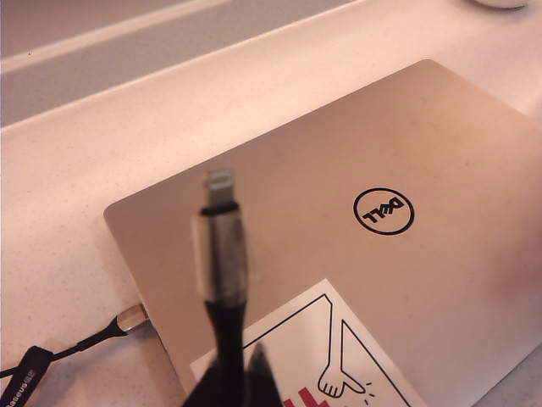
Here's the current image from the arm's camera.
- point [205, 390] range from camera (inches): 3.1
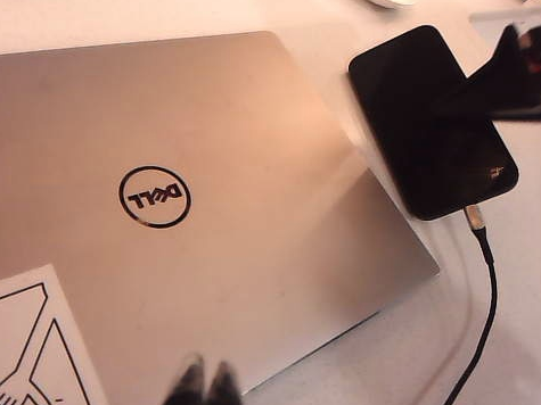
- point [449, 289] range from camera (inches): 14.7
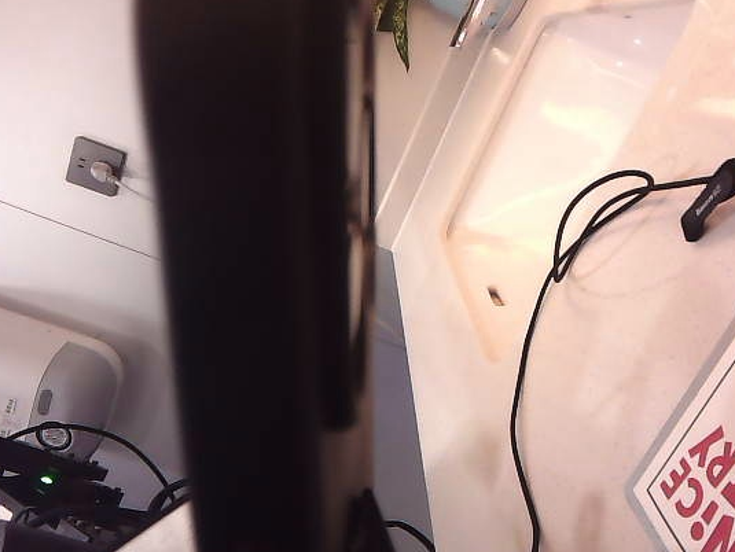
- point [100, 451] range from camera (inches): 47.6
